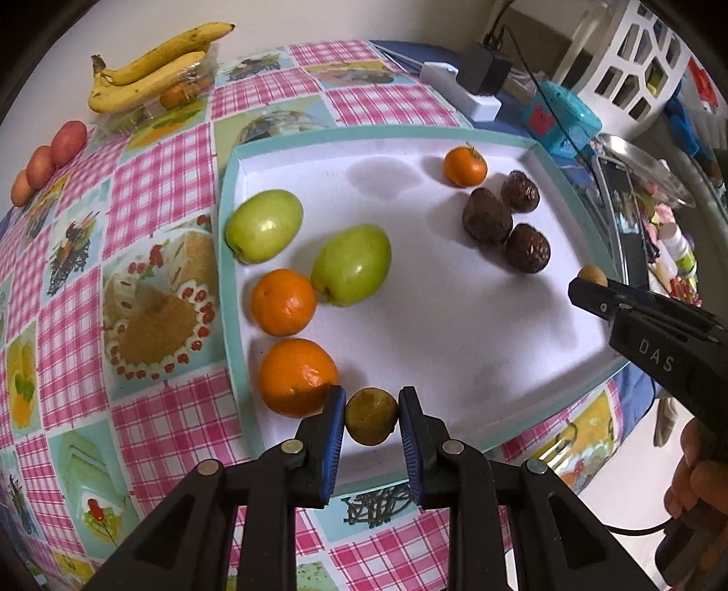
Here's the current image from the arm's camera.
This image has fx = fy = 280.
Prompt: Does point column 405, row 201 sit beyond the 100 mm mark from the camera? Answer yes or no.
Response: yes

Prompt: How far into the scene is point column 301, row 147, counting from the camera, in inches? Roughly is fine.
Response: ~7 in

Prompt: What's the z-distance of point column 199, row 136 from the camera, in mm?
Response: ~187 mm

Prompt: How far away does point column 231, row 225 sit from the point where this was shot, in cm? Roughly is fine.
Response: ~13 cm

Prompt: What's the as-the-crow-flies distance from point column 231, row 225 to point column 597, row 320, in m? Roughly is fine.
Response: ~0.28 m

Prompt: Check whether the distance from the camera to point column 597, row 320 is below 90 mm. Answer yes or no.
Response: no

